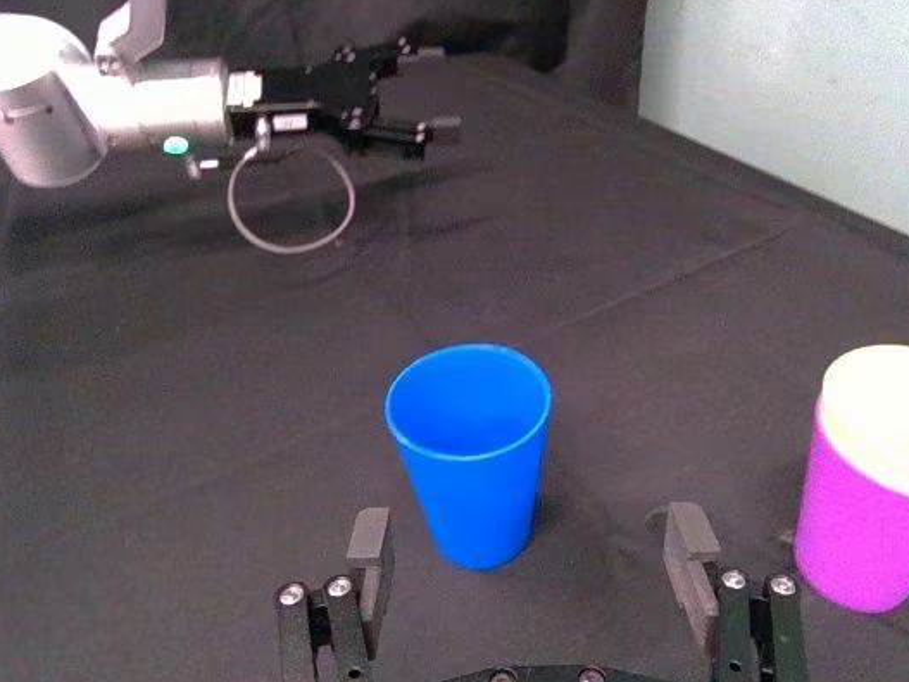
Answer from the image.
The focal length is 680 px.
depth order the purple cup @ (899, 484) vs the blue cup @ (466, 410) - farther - The blue cup
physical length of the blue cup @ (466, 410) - 9.3 cm
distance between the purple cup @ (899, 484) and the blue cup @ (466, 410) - 16.6 cm
